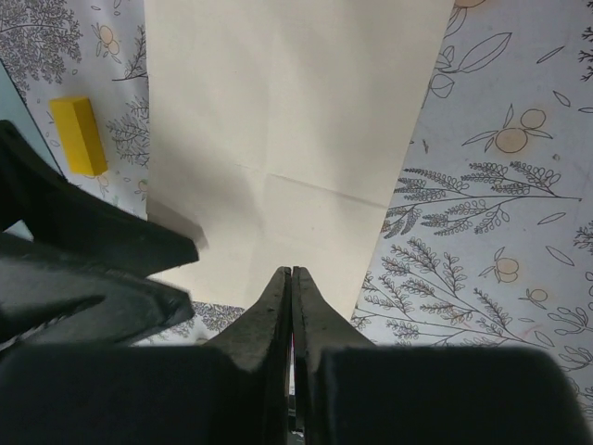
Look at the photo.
- Compute the depth of the spot at 92,216 in camera coordinates.
- 20.5 cm
- how far between the spot at 92,216 and the spot at 498,213
- 19.7 cm
- Is the spot at 124,418 nearer the camera than the spot at 498,213, or is it the reverse?
- The spot at 124,418
- Which is at a greater distance from the camera, the spot at 39,210 or the spot at 10,238?
- The spot at 39,210
- Depth of the spot at 360,43 from the viewer?
- 17.2 cm
- what depth is the spot at 94,137 at
- 26.6 cm
- The spot at 10,238 to the spot at 124,418, how far?
- 14.6 cm
